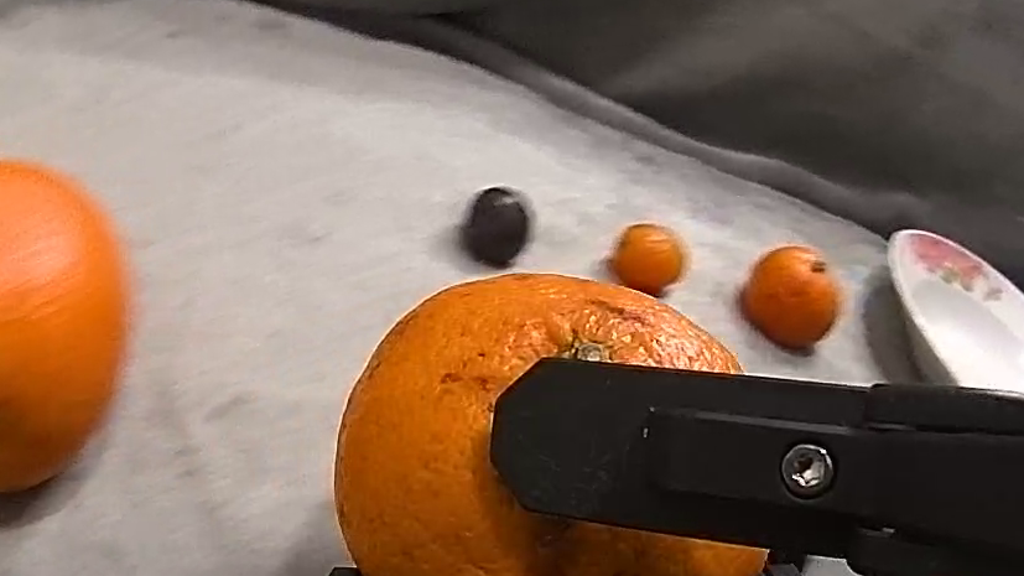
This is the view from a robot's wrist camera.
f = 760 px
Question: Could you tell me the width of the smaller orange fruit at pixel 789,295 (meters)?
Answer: Around 0.039 meters.

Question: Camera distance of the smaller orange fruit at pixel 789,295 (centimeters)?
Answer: Around 28.5 centimeters.

